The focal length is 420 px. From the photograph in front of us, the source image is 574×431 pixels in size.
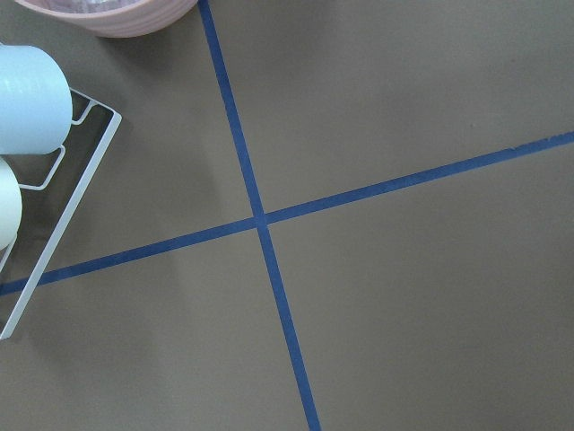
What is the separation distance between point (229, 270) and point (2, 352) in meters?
0.218

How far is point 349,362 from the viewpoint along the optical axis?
0.367m

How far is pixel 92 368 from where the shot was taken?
37.2cm

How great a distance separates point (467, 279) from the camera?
368mm

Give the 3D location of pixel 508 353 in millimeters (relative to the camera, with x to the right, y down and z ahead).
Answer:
(194, 118, 364)

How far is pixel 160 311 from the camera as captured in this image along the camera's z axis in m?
0.373

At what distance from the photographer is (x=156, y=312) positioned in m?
0.373

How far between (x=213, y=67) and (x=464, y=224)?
267 mm

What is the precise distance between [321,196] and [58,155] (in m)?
0.242

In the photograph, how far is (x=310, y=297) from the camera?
0.371 meters

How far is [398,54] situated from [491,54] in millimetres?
84

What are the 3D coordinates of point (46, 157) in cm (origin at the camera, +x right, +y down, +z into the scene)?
(-22.0, -5.5, 38.0)

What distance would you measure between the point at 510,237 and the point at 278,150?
22.1 cm

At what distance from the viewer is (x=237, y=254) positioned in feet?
1.229

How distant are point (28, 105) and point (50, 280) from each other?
17.5 centimetres

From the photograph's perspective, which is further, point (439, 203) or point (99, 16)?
point (439, 203)

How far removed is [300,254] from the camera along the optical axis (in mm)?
373

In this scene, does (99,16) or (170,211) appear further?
(170,211)

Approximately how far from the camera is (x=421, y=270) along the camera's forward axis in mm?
370

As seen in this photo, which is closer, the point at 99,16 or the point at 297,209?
the point at 99,16

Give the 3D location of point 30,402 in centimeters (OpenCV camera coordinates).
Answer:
(-23.1, 16.6, 37.2)
